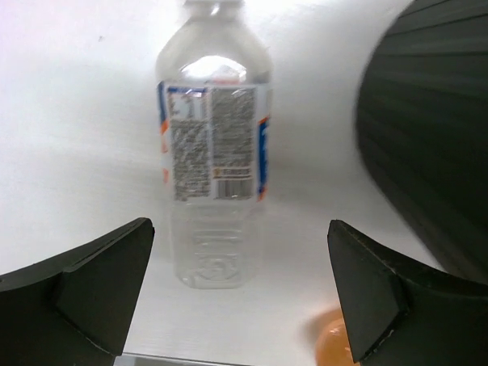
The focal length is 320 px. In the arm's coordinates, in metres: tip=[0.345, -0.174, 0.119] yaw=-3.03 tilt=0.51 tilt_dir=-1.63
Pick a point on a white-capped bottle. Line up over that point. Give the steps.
White-capped bottle: pixel (213, 66)
Spot straight below the gripper: (234, 193)
Gap right in the image: about -0.009 m
Gap up in the image: about 0.069 m
Image right, in the arm's axes = (cos(yaw), sin(yaw)) = (cos(-3.03), sin(-3.03)) = (-0.994, -0.111)
Image up, in the arm's axes = (-sin(yaw), cos(yaw)) = (0.111, -0.994)
Move = gap right * image right + gap up * image up = -0.009 * (-0.994, -0.111) + 0.069 * (0.111, -0.994) = (0.017, -0.068) m
Goal = tip + move = (0.345, -0.174) + (0.017, -0.068) = (0.362, -0.242) m
Distance to move = sqrt(0.017^2 + (-0.068)^2) = 0.070 m
Lined up before moving (within 0.02 m)? 0.070 >= 0.02, so no
